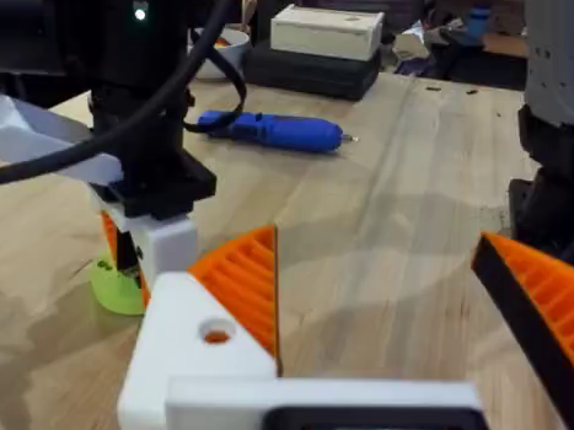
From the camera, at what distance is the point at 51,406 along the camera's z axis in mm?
299

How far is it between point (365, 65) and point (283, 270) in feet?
1.639

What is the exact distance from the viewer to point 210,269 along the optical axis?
0.164m

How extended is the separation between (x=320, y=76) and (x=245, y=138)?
0.774ft

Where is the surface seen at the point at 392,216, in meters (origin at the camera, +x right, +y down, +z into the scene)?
(0.118, 0.002, 0.505)

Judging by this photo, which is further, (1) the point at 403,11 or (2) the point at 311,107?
(1) the point at 403,11

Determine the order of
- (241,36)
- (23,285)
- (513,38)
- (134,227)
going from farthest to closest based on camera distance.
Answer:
(513,38), (241,36), (23,285), (134,227)

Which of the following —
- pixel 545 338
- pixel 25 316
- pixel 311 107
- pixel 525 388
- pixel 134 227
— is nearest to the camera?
pixel 545 338

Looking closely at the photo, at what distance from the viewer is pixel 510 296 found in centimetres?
17.4

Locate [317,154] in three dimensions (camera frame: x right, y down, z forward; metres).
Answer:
(0.042, -0.084, 0.625)

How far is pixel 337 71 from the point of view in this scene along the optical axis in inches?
30.49

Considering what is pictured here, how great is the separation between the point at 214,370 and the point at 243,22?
918mm

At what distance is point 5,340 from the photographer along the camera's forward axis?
13.41 inches

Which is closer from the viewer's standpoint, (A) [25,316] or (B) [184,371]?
(B) [184,371]

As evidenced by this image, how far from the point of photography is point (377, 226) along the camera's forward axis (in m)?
0.490

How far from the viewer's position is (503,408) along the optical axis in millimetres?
317

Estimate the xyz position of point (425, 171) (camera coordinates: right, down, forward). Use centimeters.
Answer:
(18.3, -5.7, 59.7)

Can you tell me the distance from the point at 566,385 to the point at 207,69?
79.2 cm

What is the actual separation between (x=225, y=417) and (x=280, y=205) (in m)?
0.416

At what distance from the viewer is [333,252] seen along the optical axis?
449 millimetres

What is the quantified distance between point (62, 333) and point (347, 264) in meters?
0.257

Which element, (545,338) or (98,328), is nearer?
(545,338)

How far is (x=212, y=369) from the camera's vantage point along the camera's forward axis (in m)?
0.117
